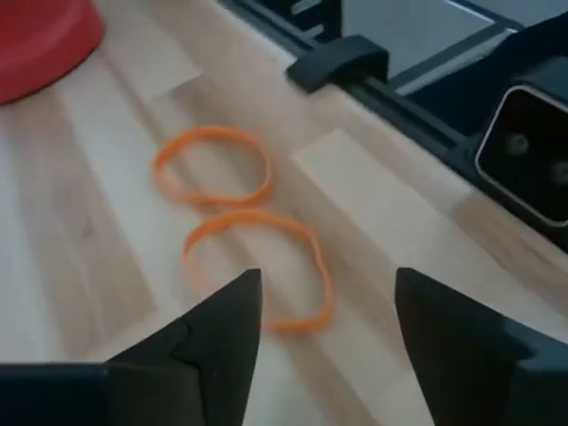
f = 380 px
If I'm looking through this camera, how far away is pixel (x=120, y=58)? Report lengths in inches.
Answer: ~11.4 inches
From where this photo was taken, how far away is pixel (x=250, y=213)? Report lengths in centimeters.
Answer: ~17.8 centimeters
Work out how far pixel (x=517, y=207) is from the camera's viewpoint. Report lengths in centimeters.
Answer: ~15.4 centimeters
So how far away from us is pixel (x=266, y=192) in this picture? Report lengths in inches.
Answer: ~7.3 inches
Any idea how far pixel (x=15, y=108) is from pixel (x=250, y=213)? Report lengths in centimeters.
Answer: ~20.1 centimeters
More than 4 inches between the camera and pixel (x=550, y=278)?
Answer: Yes
